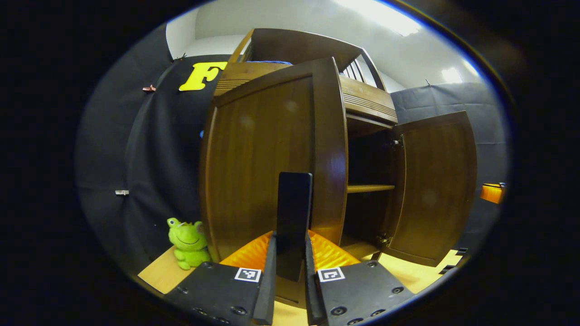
1. For this photo, is the surface at (220, 97) or the surface at (256, 204) closer to the camera? Answer in a sentence.
The surface at (256, 204) is in front.
2. Is the separation between the green frog toy near (188, 242) and the camera under 70 centimetres? (Y/N)
Y
3. How far does the camera sit from the surface at (391, 131), in cm? Round it. Tell me briefly.
Estimated at 38 centimetres.
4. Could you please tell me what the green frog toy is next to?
The green frog toy is next to the brown wooden cabinet, on its left side.
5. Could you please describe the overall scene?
A wrist or hand-held camera looks past two dark gripper fingers with orange parts and square black-and-white markers towards a brown wooden cabinet with an open door. A green frog toy sits to the left, and dark material covers the walls, with a yellow letter F on the left side. Bright lights shine on the ceiling above.
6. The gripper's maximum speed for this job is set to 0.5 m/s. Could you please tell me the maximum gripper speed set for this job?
0.5 m/s
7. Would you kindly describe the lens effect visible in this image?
Strong fisheye distortion with dark, rounded edges.
8. Please tell me the depth of the surface at (391, 117) as seen from the camera. Measure in cm. Round it. Tell me briefly.
36 centimetres or so.
